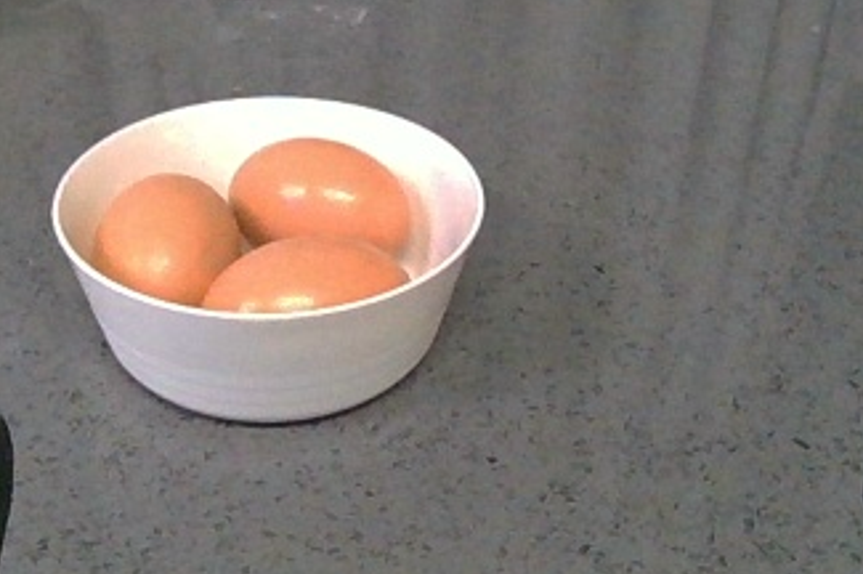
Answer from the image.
Operator: Please say if the egg at <296, 184> is on the left or right of the tool.
Robot: left
Operator: how far away is the white bowl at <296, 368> from the camera in this shot
Give it in cm. Leave out the unit.
Robot: 25.8
Operator: Left or right of the gripper: the white bowl?
Robot: left
